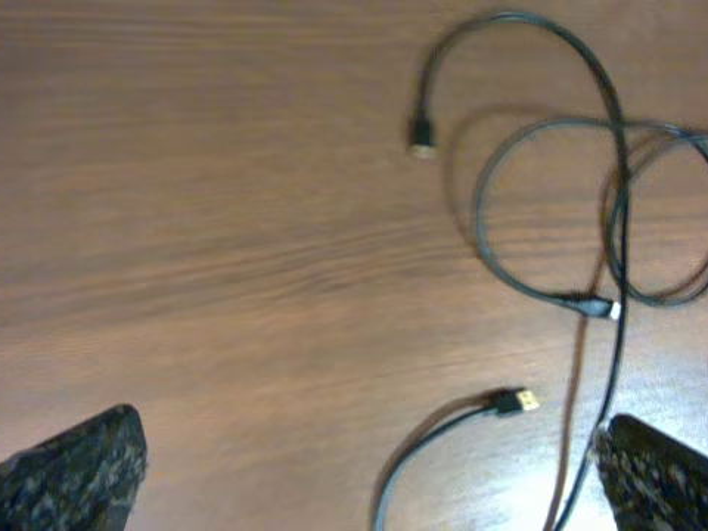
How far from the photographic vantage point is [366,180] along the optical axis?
333 mm

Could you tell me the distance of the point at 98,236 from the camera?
0.305 m

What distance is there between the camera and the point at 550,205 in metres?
0.354

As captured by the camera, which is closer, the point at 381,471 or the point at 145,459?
the point at 145,459

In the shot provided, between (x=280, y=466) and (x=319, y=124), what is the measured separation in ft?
0.750

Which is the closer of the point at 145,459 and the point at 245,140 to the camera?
the point at 145,459

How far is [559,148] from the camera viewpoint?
1.176 ft

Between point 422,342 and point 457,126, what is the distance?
159 mm

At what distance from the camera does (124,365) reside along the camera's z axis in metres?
0.301

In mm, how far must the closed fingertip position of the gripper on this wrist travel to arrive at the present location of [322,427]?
235

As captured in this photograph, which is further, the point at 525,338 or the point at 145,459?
the point at 525,338

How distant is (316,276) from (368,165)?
85mm

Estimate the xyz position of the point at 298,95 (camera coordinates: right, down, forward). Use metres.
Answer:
(-0.037, -0.117, 0.331)

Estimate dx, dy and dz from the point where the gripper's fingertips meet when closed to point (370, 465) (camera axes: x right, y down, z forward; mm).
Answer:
(7, 100, 225)

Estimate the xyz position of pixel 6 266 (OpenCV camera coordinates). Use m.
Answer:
(-0.207, 0.000, 0.296)

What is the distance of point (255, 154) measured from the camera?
32.3 cm

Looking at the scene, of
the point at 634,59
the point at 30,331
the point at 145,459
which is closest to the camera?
the point at 145,459

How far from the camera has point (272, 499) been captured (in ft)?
1.013

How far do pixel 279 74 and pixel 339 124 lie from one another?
0.173 ft

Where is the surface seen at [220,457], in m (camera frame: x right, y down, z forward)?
(-0.084, 0.121, 0.306)

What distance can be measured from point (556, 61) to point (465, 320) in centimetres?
21.6

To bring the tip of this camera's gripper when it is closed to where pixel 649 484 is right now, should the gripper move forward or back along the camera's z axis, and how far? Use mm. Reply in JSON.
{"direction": "back", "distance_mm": 17}

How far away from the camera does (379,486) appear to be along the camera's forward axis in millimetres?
320

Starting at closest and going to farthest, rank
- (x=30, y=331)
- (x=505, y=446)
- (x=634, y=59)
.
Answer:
(x=30, y=331) → (x=505, y=446) → (x=634, y=59)

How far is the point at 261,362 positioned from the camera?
1.030 feet

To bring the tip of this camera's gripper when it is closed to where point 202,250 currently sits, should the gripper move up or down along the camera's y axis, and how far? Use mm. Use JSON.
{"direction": "up", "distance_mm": 44}

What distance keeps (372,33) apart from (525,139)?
137mm
